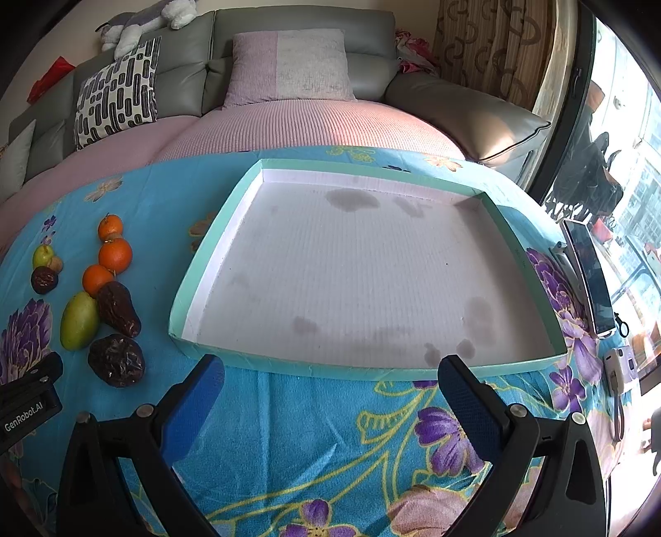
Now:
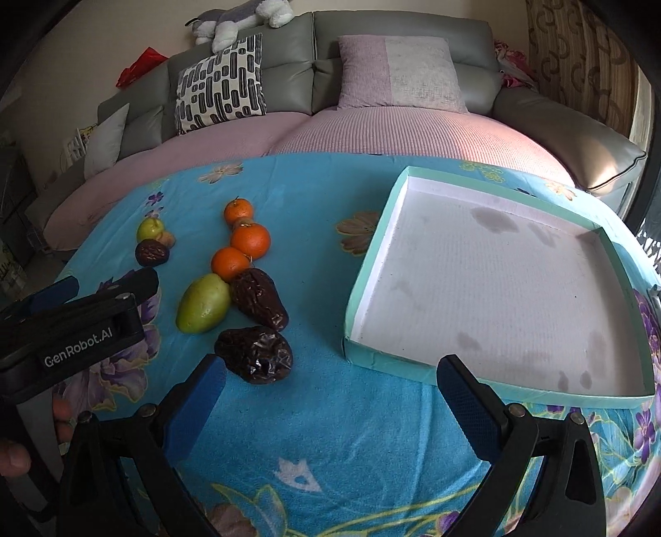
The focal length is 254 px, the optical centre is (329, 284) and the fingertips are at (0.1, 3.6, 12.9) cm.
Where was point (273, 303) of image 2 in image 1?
[126, 311]
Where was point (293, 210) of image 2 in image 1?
[158, 220]
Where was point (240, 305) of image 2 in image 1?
[104, 318]
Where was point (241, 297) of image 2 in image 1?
[102, 310]
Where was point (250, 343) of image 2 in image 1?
[104, 350]
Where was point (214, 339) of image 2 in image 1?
[88, 352]
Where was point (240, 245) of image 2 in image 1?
[104, 262]
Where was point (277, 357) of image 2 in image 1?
[127, 360]
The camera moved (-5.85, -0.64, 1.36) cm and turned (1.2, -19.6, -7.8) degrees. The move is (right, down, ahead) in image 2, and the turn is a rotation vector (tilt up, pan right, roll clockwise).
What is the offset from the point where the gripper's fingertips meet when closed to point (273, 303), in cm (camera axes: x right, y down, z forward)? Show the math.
Match in image 1: (126, 311)
Lens distortion: too large to triangulate
Estimated depth ~ 17.3 cm
Right of the camera = (x - centre x) * depth / focal length = (273 - 329) * 17.3 / 254 = -3.8 cm
Down from the camera = (y - centre y) * depth / focal length = (303 - 284) * 17.3 / 254 = 1.3 cm
From the fingertips = (right, down, depth) - fingertips = (-3.8, 1.3, 17.3) - (0.1, 3.6, 12.9) = (-3.9, -2.3, 4.4) cm
Between the fingers? no
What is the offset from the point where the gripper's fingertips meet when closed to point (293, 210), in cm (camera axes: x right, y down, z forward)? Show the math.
Match in image 1: (158, 220)
Lens distortion: too large to triangulate
Estimated depth ~ 28.0 cm
Right of the camera ~ -4.0 cm
Down from the camera ~ -8.4 cm
From the fingertips = (right, down, depth) - fingertips = (-4.0, -8.4, 28.0) - (0.1, 3.6, 12.9) = (-4.1, -12.0, 15.1) cm
Between the fingers? no
